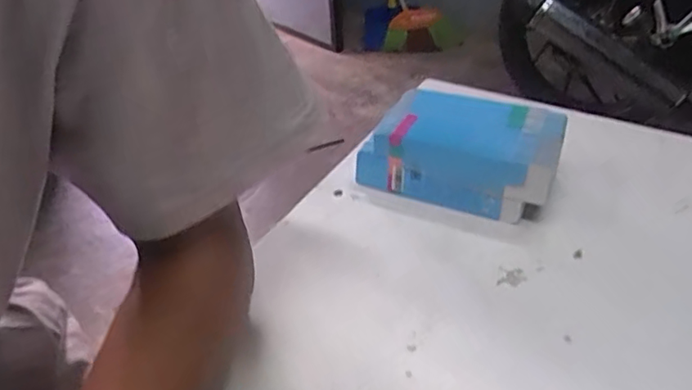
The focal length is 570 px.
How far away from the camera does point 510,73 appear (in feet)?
6.270

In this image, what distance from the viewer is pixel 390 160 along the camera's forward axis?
506 millimetres

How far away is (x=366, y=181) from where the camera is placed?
1.742 feet

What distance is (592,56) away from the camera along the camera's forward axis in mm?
1357

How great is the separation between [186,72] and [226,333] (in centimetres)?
15.1

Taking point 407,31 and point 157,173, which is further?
point 407,31

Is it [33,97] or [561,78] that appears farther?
[561,78]

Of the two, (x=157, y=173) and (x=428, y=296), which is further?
(x=428, y=296)

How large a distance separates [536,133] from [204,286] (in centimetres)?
30.4

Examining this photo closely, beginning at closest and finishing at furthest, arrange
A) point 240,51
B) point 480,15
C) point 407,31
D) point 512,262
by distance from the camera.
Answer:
point 240,51 → point 512,262 → point 480,15 → point 407,31

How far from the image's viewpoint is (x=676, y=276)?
1.388ft

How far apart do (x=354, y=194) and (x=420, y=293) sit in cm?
13.2

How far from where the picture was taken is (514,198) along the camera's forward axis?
468mm

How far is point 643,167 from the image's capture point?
53.7 cm

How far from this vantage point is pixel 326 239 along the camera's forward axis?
1.567ft

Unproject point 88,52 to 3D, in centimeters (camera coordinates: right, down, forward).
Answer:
(-11.8, -6.5, 26.3)

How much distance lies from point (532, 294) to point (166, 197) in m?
0.268

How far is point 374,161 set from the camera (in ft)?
1.696

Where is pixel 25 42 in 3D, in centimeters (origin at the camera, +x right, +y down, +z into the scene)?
(-13.8, -6.6, 24.7)

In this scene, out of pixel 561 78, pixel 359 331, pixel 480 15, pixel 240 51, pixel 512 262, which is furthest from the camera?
pixel 480 15

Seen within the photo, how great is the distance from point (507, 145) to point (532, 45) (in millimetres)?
1427

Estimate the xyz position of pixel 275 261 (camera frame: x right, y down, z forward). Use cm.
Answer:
(-5.6, 5.3, 45.5)

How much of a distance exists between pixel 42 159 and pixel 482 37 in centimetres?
186.8
